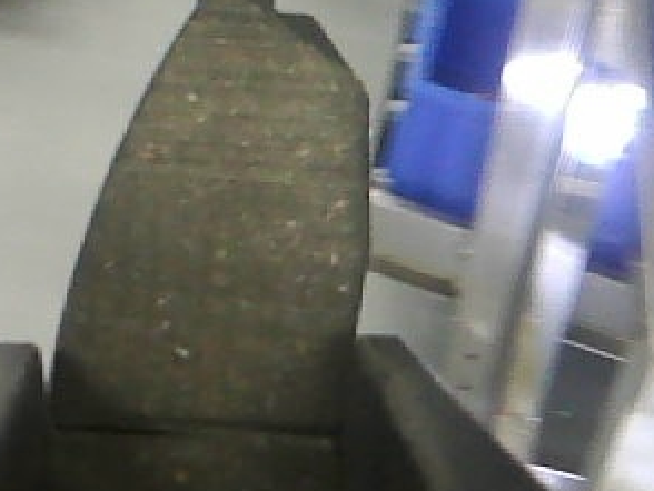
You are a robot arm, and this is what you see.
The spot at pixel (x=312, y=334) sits 11.6 centimetres from the camera.
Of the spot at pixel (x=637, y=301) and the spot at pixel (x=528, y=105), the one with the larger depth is the spot at pixel (x=528, y=105).
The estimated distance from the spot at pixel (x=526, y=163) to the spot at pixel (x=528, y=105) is 5.6 centimetres.
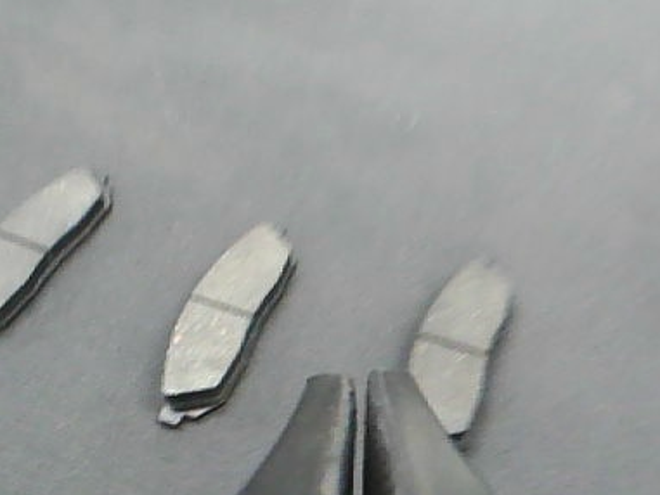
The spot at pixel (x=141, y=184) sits 47.0 centimetres from the camera.
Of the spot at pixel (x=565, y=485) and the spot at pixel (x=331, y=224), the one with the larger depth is the spot at pixel (x=331, y=224).
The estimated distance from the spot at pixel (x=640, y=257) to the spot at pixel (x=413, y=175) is 12.7 centimetres.
